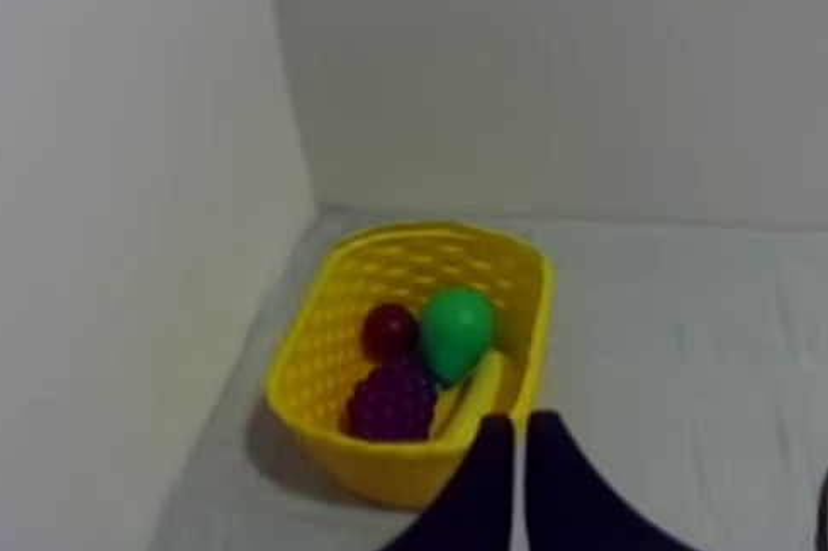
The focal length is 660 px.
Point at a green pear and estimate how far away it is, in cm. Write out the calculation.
Position in the image: (457, 329)
Endpoints: (423, 353), (494, 310)
Span in the image = sqrt((494 - 423)^2 + (353 - 310)^2) = 83 px
Actual span: about 6.8 cm
Depth = focal length * actual span / span in the image = 660 * 6.8 / 83 = 54.1 cm
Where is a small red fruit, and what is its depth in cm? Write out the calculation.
Position in the image: (387, 329)
Endpoints: (362, 344), (414, 319)
Span in the image = sqrt((414 - 362)^2 + (344 - 319)^2) = 58 px
Actual span: about 5.0 cm
Depth = focal length * actual span / span in the image = 660 * 5.0 / 58 = 56.9 cm
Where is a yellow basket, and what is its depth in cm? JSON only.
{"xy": [311, 384], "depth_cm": 48.1}
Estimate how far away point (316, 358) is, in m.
0.490
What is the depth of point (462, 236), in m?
0.567
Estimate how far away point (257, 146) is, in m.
0.616
